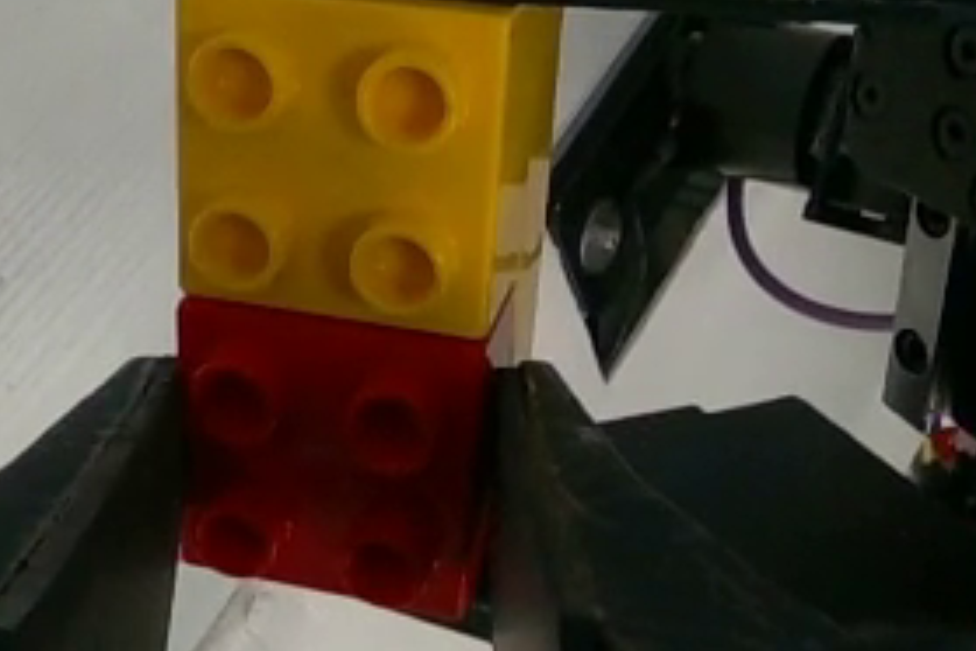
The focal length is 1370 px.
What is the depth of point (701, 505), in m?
0.163
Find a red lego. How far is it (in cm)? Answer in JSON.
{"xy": [334, 428], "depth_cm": 13.9}
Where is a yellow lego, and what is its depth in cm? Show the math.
Position in the image: (365, 138)
Edges: (179, 129), (543, 177)
Size in the image = √((543 − 179)² + (177 − 129)²) = 367 px
Actual size ≈ 3.7 cm
Distance from the camera = focal length × actual size ÷ size in the image = 1370 × 3.7 ÷ 367 = 13.8 cm
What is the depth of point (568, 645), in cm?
7.7
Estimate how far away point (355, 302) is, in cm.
13.3
